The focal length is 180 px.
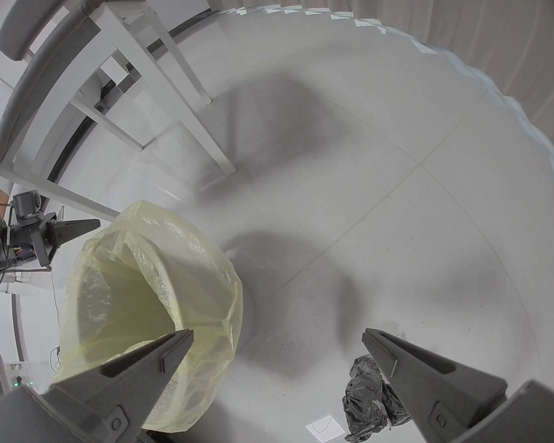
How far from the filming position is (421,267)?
0.29m

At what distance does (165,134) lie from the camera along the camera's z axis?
614mm

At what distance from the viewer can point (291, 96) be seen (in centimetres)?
50.9

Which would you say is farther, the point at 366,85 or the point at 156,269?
the point at 366,85

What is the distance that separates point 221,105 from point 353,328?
2.418 feet

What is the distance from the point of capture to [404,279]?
293 millimetres

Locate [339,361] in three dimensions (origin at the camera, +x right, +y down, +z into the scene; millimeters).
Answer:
(117, 255, 273)

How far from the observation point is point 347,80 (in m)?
0.49

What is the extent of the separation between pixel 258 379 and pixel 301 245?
0.954 ft

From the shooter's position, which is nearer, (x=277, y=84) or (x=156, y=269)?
(x=156, y=269)

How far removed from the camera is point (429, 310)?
26.0cm

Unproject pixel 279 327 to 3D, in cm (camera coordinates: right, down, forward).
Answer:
(0.6, 20.1, 31.9)

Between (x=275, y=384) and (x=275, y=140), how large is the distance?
0.56m

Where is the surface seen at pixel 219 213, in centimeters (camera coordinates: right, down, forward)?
(-13.7, -2.1, 43.2)

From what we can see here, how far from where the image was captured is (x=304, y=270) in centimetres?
34.4

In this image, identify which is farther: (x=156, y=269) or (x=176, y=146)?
(x=176, y=146)

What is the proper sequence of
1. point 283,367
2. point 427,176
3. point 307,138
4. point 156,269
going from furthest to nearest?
point 307,138 → point 427,176 → point 283,367 → point 156,269

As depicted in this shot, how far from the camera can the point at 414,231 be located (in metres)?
0.31

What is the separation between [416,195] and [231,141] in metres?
0.48

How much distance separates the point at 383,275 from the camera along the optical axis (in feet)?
1.00

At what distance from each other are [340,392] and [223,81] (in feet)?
3.34

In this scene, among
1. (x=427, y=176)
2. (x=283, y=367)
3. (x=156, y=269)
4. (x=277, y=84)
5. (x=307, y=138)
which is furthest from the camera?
(x=277, y=84)

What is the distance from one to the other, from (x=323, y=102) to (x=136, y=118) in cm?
93.2
